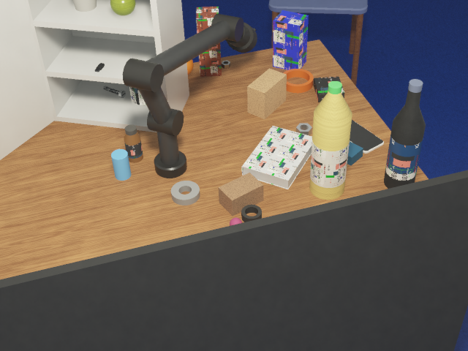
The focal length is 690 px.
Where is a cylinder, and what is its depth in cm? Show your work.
Pixel: (121, 164)
Endpoints: (118, 149), (124, 180)
Size in the image = sqrt((124 - 118)^2 + (180 - 149)^2) = 32 px
Physical size: about 8.2 cm
Distance = focal length * physical size / size in the image = 690 * 8.2 / 32 = 176.8 cm
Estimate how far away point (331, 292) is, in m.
1.517
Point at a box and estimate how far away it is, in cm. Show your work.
Pixel: (266, 93)
Endpoints: (248, 110), (286, 75)
Size in the image = sqrt((286 - 248)^2 + (110 - 75)^2) = 52 px
Physical size: about 14.6 cm
Distance = focal length * physical size / size in the image = 690 * 14.6 / 52 = 193.7 cm
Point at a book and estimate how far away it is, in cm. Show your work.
Pixel: (278, 157)
Endpoints: (255, 148), (303, 164)
Size in the image = sqrt((303 - 255)^2 + (164 - 148)^2) = 51 px
Physical size: about 13.3 cm
Distance = focal length * physical size / size in the image = 690 * 13.3 / 51 = 179.9 cm
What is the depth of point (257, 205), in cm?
167.2
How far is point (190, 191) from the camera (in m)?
1.740
